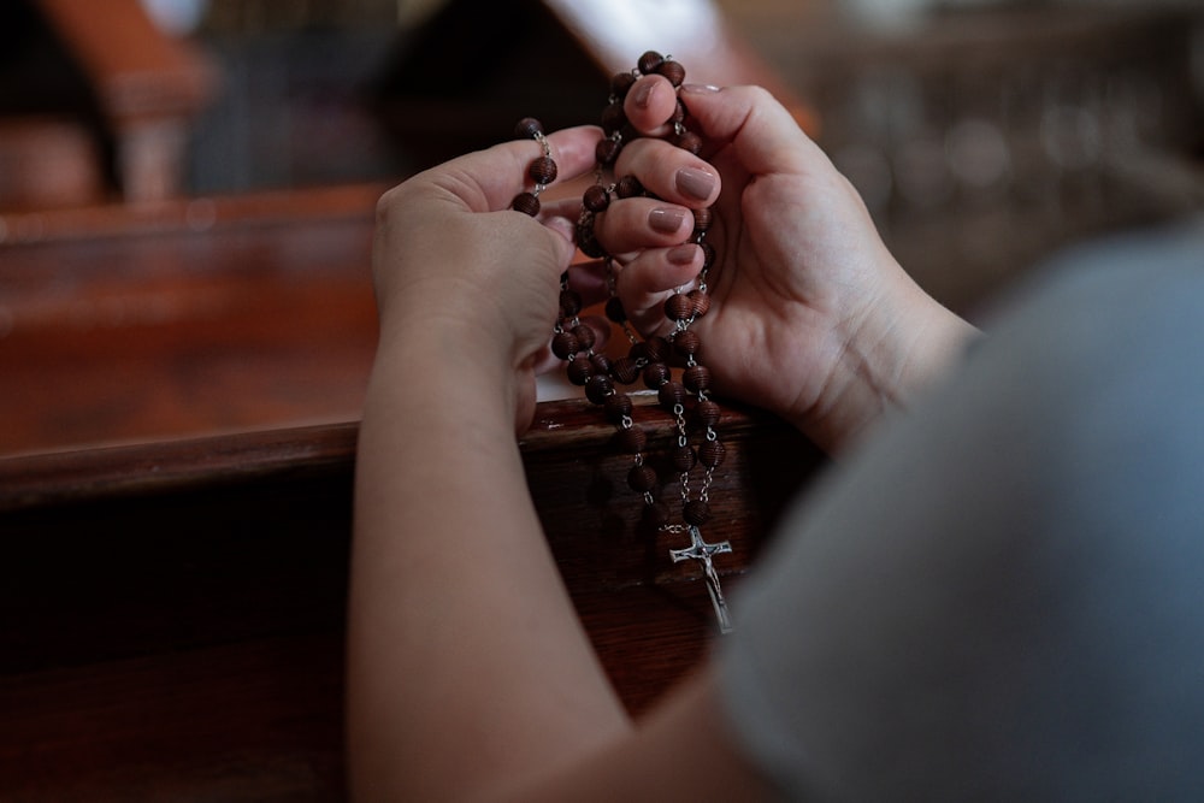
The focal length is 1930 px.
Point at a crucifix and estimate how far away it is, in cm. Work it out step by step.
Location: (708, 571)
Edges: (691, 525), (730, 631)
Span in the image = √((730 - 691)² + (631 - 525)²) = 113 px
Real span ≈ 3.9 cm
Depth = focal length × real span / span in the image = 1930 × 3.9 / 113 = 66.6 cm
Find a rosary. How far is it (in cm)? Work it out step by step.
Location: (645, 349)
Edges: (612, 80), (723, 629)
Span in the image = √((723 - 612)² + (629 - 80)²) = 560 px
Real span ≈ 19.8 cm
Depth = focal length × real span / span in the image = 1930 × 19.8 / 560 = 68.2 cm
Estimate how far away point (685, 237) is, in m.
0.678
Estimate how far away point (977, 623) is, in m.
0.422
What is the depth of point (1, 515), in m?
0.610
